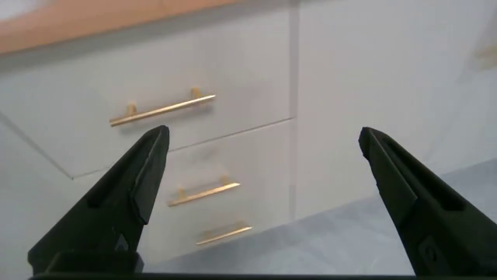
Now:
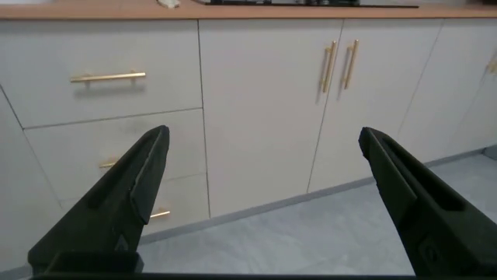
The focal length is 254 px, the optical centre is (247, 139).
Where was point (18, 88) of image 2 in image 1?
[52, 140]
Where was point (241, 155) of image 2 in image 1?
[335, 161]
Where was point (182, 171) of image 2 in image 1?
[262, 187]
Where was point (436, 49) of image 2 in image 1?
out of view
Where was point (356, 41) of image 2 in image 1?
out of view
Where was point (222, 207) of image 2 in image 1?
[305, 210]
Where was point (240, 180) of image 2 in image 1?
[329, 184]
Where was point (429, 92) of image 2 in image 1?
out of view
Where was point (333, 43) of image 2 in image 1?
out of view
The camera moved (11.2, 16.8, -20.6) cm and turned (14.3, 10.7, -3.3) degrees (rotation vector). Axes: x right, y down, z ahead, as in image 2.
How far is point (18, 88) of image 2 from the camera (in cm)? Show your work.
In image 1: (52, 140)
Lens distortion: small
Without the rotation = (52, 140) rotated by (-14.3, -10.7, 3.3) degrees = (-47, 196)
Disparity in y = 196 - 88 = 108 px
Pixels from centre = 196 - 139 = 57 px
Depth = (focal length * move down - pixels from centre * move ahead) / disparity = (254 * 16.8 - 57 * (-20.6)) / 108 = (4267.2 - (-1174.2)) / 108 = 5441.4 / 108 = 50.4 cm
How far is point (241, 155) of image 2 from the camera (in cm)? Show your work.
In image 1: (335, 161)
Lens distortion: small
Without the rotation = (335, 161) rotated by (-14.3, -10.7, 3.3) degrees = (284, 229)
Disparity in y = 229 - 155 = 74 px
Pixels from centre = 229 - 139 = 90 px
Depth = (focal length * move down - pixels from centre * move ahead) / disparity = (254 * 16.8 - 90 * (-20.6)) / 74 = (4267.2 - (-1854)) / 74 = 6121.2 / 74 = 82.7 cm
